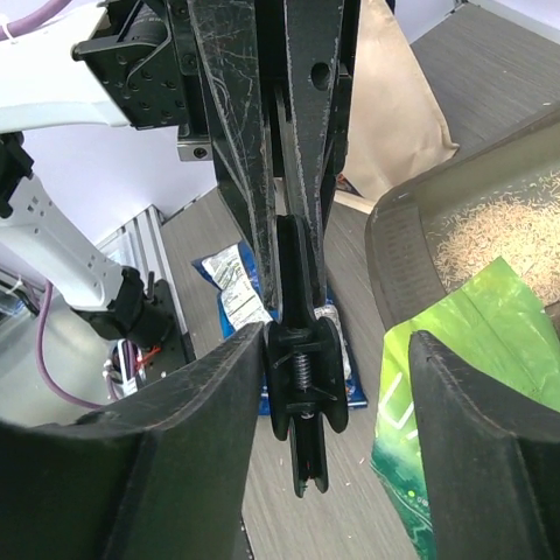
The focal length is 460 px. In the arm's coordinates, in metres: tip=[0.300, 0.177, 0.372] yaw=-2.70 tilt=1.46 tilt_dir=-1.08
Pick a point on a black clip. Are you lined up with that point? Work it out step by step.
Black clip: at (302, 343)
Where the gripper would land if lowered vertically: (336, 334)
Offset right in the picture ≈ -0.008 m
Offset up in the picture ≈ -0.005 m
Picture right, in the arm's axes = (cos(yaw), sin(yaw)) = (cos(-2.70), sin(-2.70)) = (-0.904, -0.427)
Picture up, in the arm's axes = (-sin(yaw), cos(yaw)) = (0.427, -0.904)
Move = offset right × picture right + offset up × picture up = -0.008 × (-0.904, -0.427) + (-0.005) × (0.427, -0.904) = (0.005, 0.008) m
New position = tip + move = (0.300, 0.177) + (0.005, 0.008) = (0.305, 0.185) m
Length of the move = √(0.005² + 0.008²) = 0.009 m
Lined up (within 0.02 m)? 0.009 < 0.02, so yes
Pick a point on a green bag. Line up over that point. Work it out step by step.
Green bag: at (491, 321)
Where the gripper would land if lowered vertically: (336, 334)
Offset right in the picture ≈ 0.042 m
Offset up in the picture ≈ 0.080 m
Picture right, in the arm's axes = (cos(yaw), sin(yaw)) = (cos(-2.70), sin(-2.70)) = (-0.904, -0.427)
Picture up, in the arm's axes = (-sin(yaw), cos(yaw)) = (0.427, -0.904)
Move = offset right × picture right + offset up × picture up = 0.042 × (-0.904, -0.427) + 0.080 × (0.427, -0.904) = (-0.004, -0.090) m
New position = tip + move = (0.300, 0.177) + (-0.004, -0.090) = (0.296, 0.087) m
Length of the move = √((-0.004)² + (-0.090)²) = 0.090 m
Lined up before the move (within 0.02 m)? 0.090 ≥ 0.02, so no
